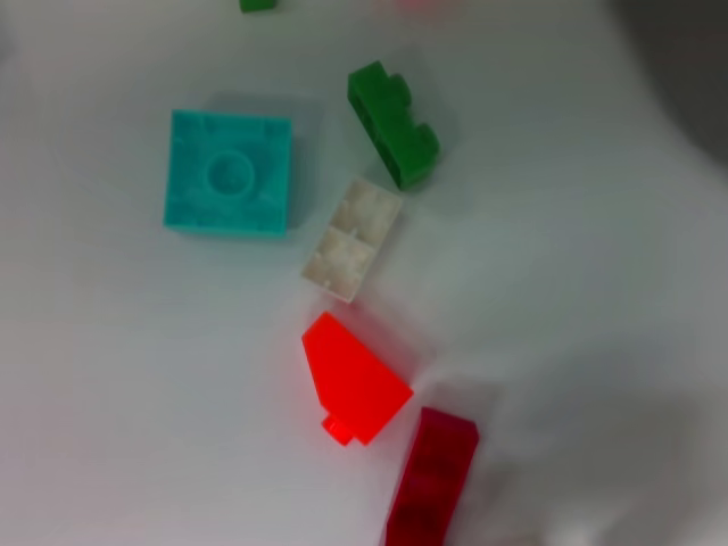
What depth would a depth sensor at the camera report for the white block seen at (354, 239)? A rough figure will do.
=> 18 cm
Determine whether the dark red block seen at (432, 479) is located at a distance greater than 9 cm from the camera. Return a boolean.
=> true
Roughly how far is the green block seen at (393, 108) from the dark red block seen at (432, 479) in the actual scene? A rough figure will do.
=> 10 cm
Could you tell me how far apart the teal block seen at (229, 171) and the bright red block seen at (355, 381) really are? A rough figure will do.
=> 7 cm
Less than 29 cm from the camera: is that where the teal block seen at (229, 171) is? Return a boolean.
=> true
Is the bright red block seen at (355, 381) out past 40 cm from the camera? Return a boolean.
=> false
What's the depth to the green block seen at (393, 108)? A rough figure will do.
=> 19 cm
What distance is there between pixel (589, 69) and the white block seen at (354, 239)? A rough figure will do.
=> 9 cm
